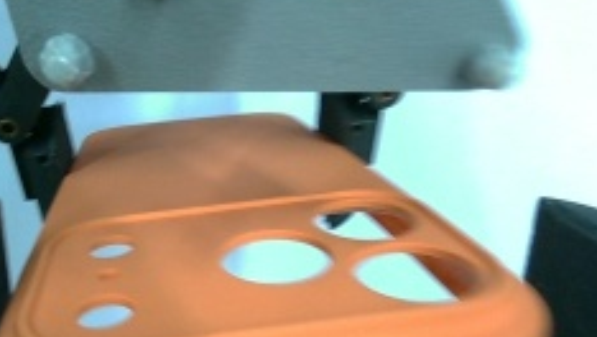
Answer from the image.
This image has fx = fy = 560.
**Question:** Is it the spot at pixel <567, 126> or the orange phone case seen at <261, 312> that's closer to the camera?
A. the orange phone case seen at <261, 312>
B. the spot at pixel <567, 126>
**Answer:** A

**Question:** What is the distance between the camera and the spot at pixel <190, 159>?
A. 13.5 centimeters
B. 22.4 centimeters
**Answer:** A

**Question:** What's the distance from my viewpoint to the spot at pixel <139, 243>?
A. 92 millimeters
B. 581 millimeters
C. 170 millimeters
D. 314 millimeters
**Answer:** A

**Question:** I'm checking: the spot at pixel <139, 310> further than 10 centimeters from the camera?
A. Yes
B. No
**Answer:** B

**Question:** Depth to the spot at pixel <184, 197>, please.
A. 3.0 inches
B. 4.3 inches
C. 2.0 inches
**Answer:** B

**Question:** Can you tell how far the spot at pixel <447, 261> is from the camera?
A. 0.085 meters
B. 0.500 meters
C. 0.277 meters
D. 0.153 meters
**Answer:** A

